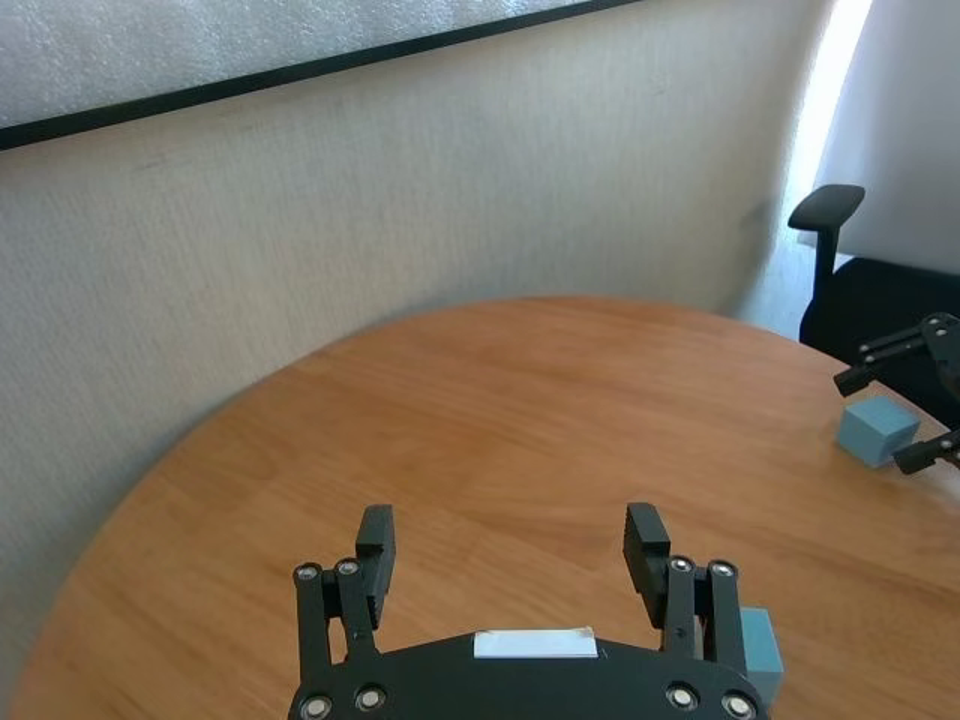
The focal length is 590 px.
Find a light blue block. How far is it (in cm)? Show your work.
Pixel: (878, 426)
Edge pixels: (858, 457), (892, 401)
Size in pixels = sqrt((892 - 858)**2 + (457 - 401)**2) = 66 px
Real size ~ 4.2 cm
Depth = focal length * real size / size in pixels = 590 * 4.2 / 66 = 37.5 cm
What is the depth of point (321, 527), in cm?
39.2
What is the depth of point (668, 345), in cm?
51.3
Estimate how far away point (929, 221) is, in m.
1.135
